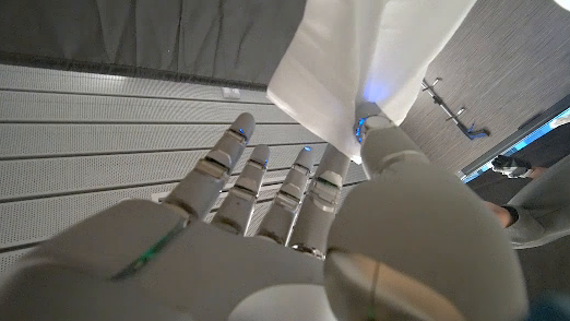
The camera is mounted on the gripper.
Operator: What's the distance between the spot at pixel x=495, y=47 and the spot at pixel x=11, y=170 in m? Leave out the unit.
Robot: 2.72
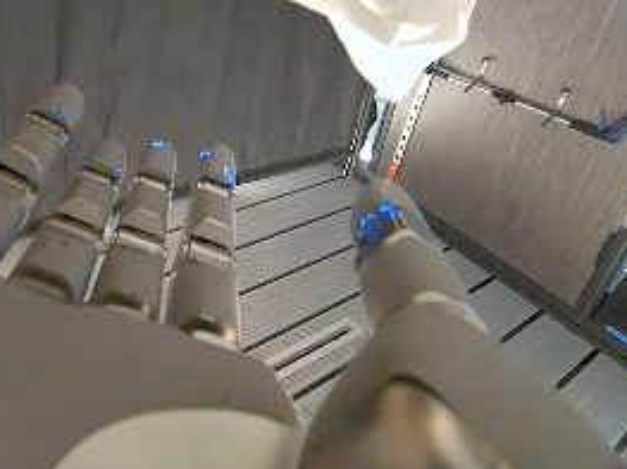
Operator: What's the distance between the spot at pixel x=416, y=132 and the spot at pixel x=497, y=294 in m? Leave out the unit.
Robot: 0.74
